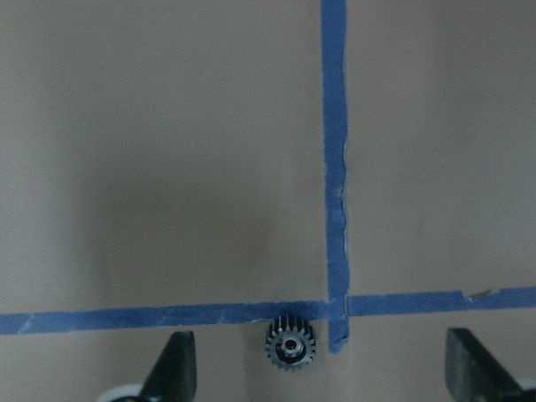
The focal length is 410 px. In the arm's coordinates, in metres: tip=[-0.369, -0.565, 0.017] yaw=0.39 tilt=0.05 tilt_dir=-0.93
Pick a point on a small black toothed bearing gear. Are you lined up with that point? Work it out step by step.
Small black toothed bearing gear: at (290, 345)
Spot straight below the gripper: (313, 310)
Gap right in the image ~ -0.011 m
Gap up in the image ~ -0.014 m
Image right, in the arm's axes = (cos(yaw), sin(yaw)) = (cos(0.39), sin(0.39)) = (0.925, 0.380)
Image up, in the arm's axes = (-sin(yaw), cos(yaw)) = (-0.380, 0.925)
Move = gap right * image right + gap up * image up = -0.011 * (0.925, 0.380) + (-0.014) * (-0.380, 0.925) = (-0.005, -0.017) m
New position = tip + move = (-0.369, -0.565) + (-0.005, -0.017) = (-0.374, -0.582) m
Distance to move = sqrt((-0.005)**2 + (-0.017)**2) = 0.018 m
Lined up (within 0.02 m)? 0.018 < 0.02, so yes
